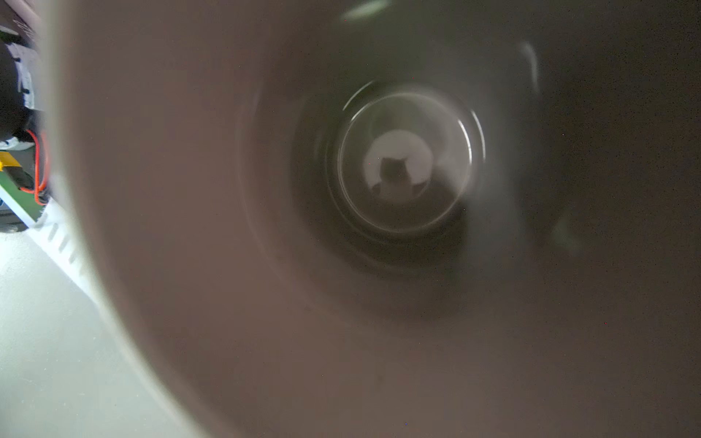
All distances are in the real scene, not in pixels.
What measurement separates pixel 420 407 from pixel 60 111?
11.6 centimetres

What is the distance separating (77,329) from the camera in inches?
7.54

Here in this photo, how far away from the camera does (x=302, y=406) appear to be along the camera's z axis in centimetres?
6.8

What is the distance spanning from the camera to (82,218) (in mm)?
63

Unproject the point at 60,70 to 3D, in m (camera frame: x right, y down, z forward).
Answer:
(-0.069, -0.032, 0.058)

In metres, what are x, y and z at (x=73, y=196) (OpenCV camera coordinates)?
(-0.071, -0.004, 0.062)

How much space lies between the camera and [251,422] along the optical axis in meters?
0.060

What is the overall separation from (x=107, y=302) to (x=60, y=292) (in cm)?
21.0

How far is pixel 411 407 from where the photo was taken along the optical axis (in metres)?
0.073

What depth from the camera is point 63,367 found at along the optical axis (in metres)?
0.201

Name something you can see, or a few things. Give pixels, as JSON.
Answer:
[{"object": "cup", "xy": [379, 265]}]

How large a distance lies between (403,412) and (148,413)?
0.230m

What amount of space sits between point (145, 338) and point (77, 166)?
4.4 cm

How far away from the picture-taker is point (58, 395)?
207mm

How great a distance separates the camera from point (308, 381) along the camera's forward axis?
7.5cm
